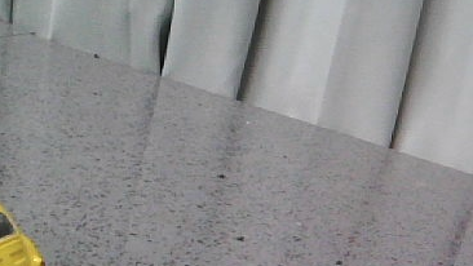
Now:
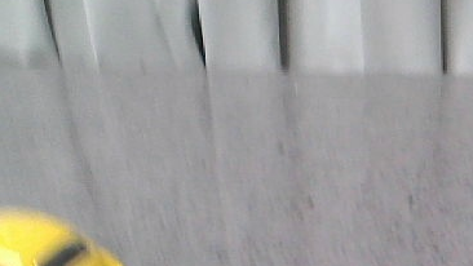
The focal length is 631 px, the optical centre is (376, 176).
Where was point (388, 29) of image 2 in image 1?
[350, 93]
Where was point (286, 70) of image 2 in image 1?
[240, 102]
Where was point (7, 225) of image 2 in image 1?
out of view
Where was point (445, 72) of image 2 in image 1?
[391, 150]
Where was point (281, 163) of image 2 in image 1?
[218, 190]
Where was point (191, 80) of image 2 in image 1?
[144, 83]
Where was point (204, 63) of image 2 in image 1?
[160, 72]
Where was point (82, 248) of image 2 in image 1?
[4, 222]
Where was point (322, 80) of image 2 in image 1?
[274, 122]
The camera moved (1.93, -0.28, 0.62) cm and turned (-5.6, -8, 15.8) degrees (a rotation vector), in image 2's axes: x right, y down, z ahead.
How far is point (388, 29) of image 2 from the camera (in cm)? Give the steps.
Same point in image 1: (350, 93)
Lens distortion: small
With the camera's turn undone = (350, 93) rotated by (5.6, 8, -15.8) degrees = (407, 28)
Shift in x = 407 - 388 = 19 px
Pixels from centre = 407 - 376 = 31 px
Depth = (focal length × move right - pixels from centre × move ahead) / shift = (631 × 1.93 - 31 × 0.62) / 19 = (1217.83 - 19.22) / 19 = 1198.61 / 19 = 63.1 cm
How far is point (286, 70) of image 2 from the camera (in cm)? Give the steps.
Same point in image 1: (240, 102)
Lens distortion: small
With the camera's turn undone = (240, 102) rotated by (5.6, 8, -15.8) degrees = (305, 69)
Shift in x = 305 - 286 = 19 px
Pixels from centre = 305 - 376 = -71 px
Depth = (focal length × move right - pixels from centre × move ahead) / shift = (631 × 1.93 - (-71) × 0.62) / 19 = (1217.83 - (-44.02)) / 19 = 1261.85 / 19 = 66.4 cm
